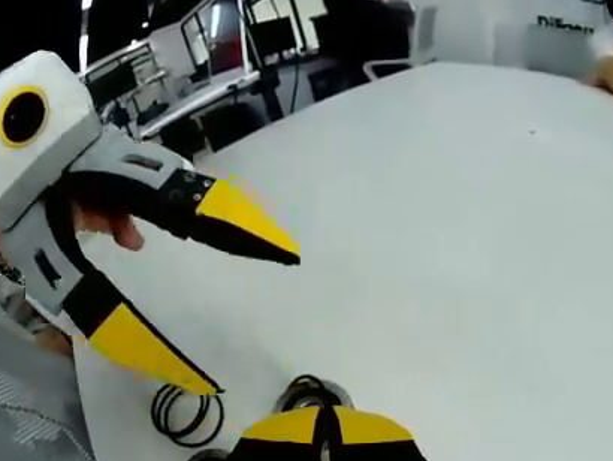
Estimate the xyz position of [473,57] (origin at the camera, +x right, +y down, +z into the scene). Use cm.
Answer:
(120.2, -131.2, 186.2)

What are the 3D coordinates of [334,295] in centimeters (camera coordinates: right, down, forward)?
(1.9, 4.5, 21.7)

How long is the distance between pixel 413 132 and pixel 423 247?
253 millimetres

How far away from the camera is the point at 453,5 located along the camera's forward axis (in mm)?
1710

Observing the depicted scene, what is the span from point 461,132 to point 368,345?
34.6 centimetres

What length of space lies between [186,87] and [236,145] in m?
4.63

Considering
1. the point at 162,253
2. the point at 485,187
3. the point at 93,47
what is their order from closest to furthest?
the point at 485,187 → the point at 162,253 → the point at 93,47

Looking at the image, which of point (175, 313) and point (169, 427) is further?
point (175, 313)

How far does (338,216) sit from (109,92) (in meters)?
3.41

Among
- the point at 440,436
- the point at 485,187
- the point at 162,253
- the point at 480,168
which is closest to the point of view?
the point at 440,436

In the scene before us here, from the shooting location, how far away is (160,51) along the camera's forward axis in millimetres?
4012

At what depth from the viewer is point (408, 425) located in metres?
0.13

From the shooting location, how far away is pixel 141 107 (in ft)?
11.51

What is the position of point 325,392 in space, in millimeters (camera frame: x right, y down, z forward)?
(8, 81, 143)

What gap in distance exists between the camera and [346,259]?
0.24 meters

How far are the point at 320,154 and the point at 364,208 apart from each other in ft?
0.54

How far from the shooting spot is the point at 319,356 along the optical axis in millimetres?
180

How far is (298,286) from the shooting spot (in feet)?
0.77

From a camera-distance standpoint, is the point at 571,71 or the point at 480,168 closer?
the point at 480,168

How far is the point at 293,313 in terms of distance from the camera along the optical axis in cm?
21.3

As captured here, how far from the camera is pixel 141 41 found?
381.8 cm

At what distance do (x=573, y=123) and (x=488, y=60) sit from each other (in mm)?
2016

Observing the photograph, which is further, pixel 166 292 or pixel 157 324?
pixel 166 292
